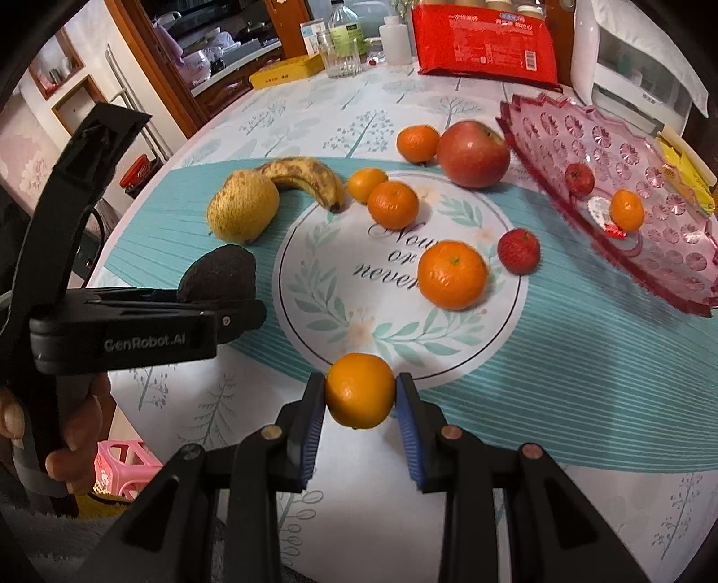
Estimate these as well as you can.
<question>Compute the depth of the spot at pixel x=586, y=346 in camera coordinates. Answer in centimetres. Format: JSON</question>
<answer>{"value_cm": 14.6}</answer>
<question>Find which of the avocado near x=220, y=271 and the small tangerine near x=360, y=389 lies farther from the camera. Format: JSON</question>
<answer>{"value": "avocado"}</answer>
<question>Tell me whether the strawberry near x=518, y=250 is closer to the camera than the spot at pixel x=250, y=221. Format: JSON</question>
<answer>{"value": true}</answer>
<question>how much farther is the red apple near x=473, y=152 compared to the spot at pixel x=316, y=490
Answer in centimetres. Format: JSON</question>
<answer>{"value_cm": 3.5}</answer>
<question>Does the spot at pixel x=289, y=351 fall at a range of less than 50 centimetres from the camera? Format: JSON</question>
<answer>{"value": true}</answer>
<question>Which sits closer to the camera, the spot at pixel x=540, y=424 or the spot at pixel x=168, y=279, in this frame? Format: JSON</question>
<answer>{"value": "spot at pixel x=540, y=424"}</answer>
